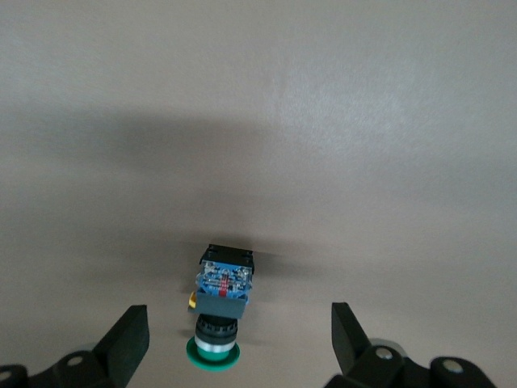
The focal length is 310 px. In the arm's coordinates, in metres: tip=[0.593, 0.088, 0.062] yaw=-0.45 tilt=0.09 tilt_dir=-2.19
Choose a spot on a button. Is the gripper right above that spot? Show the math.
Button: at (220, 303)
Going straight down, the gripper lands at: (243, 278)
Gap right in the picture: about -0.014 m
Gap up in the picture: about -0.015 m
Picture right, in the arm's axes = (cos(yaw), sin(yaw)) = (cos(-0.45), sin(-0.45)) = (0.900, -0.435)
Picture up, in the arm's axes = (-sin(yaw), cos(yaw)) = (0.435, 0.900)
Move = gap right * picture right + gap up * picture up = -0.014 * (0.900, -0.435) + (-0.015) * (0.435, 0.900) = (-0.019, -0.007) m
Goal = tip + move = (0.593, 0.088) + (-0.019, -0.007) = (0.574, 0.081) m
Length of the move = sqrt((-0.019)^2 + (-0.007)^2) = 0.02025 m
Lined up (within 0.02 m)? 0.02025 >= 0.02, so no
